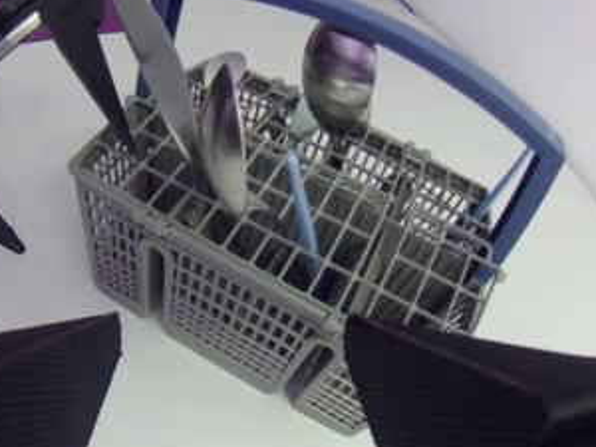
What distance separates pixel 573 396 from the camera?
4.5cm

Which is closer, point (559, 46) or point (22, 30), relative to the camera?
point (22, 30)

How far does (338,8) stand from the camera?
169 millimetres

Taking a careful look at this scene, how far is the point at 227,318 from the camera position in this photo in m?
0.234

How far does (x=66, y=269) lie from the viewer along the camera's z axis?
299 millimetres

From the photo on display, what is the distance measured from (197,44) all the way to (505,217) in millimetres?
471

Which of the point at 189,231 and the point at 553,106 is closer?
the point at 189,231

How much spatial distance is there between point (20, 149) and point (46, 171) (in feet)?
0.141

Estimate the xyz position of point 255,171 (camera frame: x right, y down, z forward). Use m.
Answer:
(-0.022, -0.027, 0.234)

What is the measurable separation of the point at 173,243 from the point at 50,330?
132 mm

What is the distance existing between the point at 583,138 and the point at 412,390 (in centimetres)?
68.1

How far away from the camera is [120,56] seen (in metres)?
0.488

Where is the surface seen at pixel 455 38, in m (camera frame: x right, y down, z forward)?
(0.309, -0.343, 0.772)

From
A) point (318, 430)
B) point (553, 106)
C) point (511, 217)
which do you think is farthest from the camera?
point (553, 106)

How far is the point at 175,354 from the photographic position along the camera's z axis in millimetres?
284

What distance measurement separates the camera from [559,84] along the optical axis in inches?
23.85

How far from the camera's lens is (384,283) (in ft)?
0.705

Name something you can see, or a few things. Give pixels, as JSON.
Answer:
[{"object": "flat blade", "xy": [155, 50]}]
